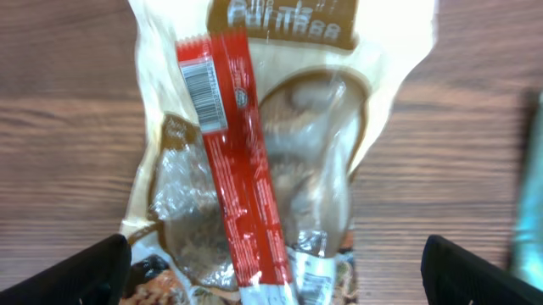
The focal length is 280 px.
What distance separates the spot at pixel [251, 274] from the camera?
14.2cm, roughly.
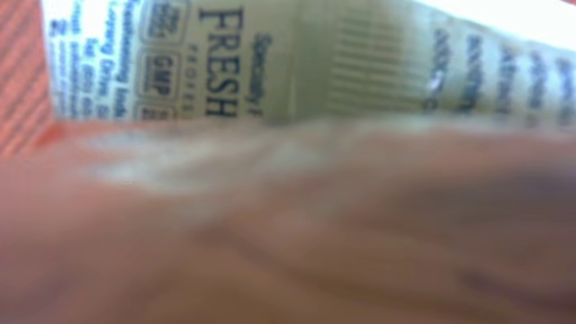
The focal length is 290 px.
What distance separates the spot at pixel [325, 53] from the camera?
11.1cm, roughly.
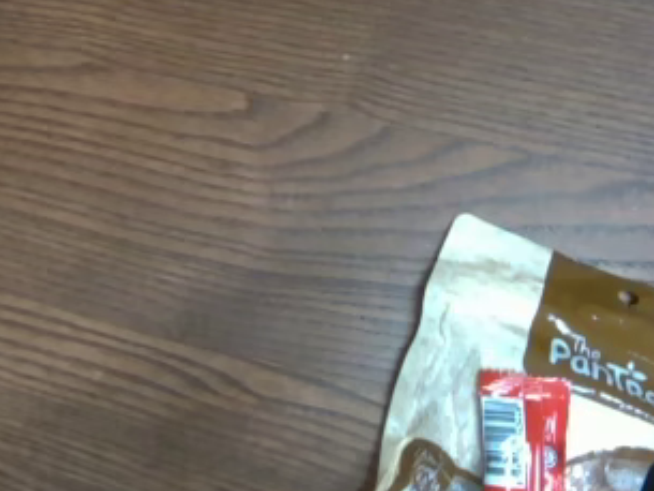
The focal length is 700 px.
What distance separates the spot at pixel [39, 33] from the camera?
34.8cm, roughly.
